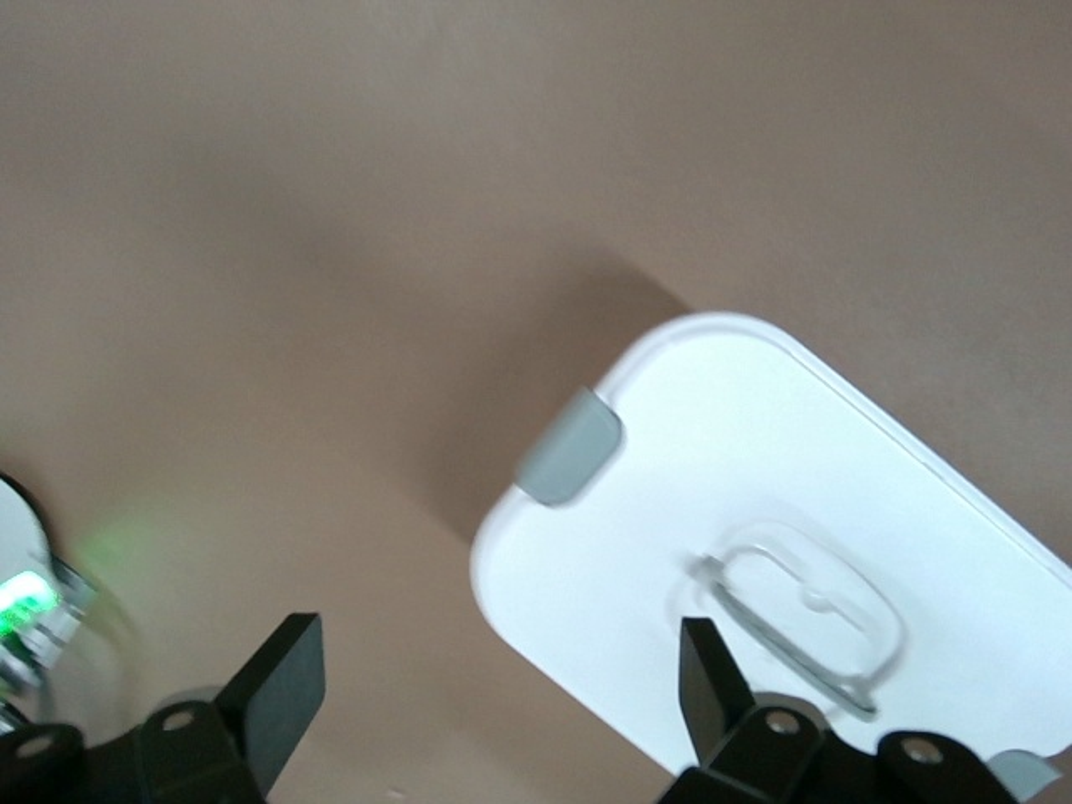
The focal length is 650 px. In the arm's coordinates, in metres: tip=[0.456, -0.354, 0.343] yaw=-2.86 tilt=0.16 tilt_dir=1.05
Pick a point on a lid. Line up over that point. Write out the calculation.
Lid: pixel (727, 484)
Spot straight below the gripper: (561, 458)
Error right in the picture ~ 0.087 m
Error up in the picture ~ -0.015 m
Picture right, in the arm's axes = (cos(yaw), sin(yaw)) = (cos(-2.86), sin(-2.86)) = (-0.961, -0.278)
Picture up, in the arm's axes = (-sin(yaw), cos(yaw)) = (0.278, -0.961)
Move = error right * picture right + error up * picture up = 0.087 * (-0.961, -0.278) + (-0.015) * (0.278, -0.961) = (-0.088, -0.010) m
Target = tip + move = (0.456, -0.354) + (-0.088, -0.010) = (0.368, -0.364) m
Length of the move = sqrt((-0.088)**2 + (-0.010)**2) = 0.089 m
Lined up before moving (within 0.02 m)? 0.089 >= 0.02, so no
